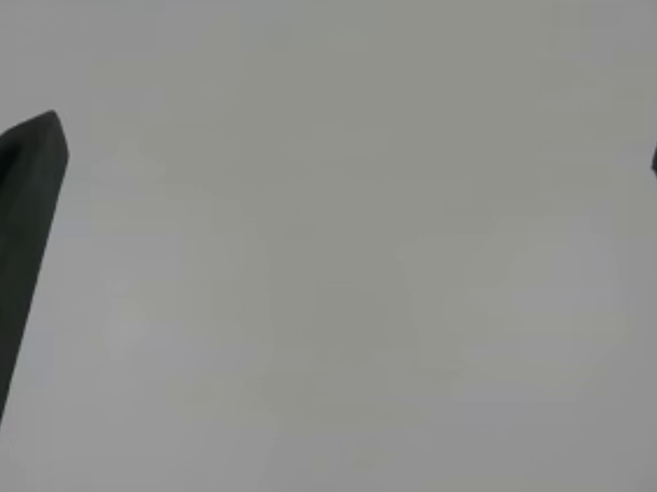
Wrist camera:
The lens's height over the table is 22.4 centimeters.
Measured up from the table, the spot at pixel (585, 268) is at 0.0 centimeters.
